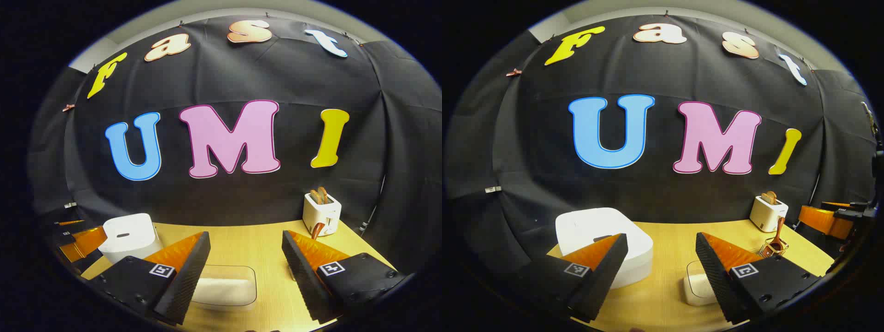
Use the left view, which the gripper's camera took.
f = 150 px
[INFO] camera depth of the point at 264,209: 0.637 m
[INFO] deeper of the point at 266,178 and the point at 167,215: The point at 167,215
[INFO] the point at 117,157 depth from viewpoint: 0.546 m
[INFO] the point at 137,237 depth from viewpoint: 0.366 m
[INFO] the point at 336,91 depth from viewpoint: 0.411 m
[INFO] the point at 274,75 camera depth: 0.428 m
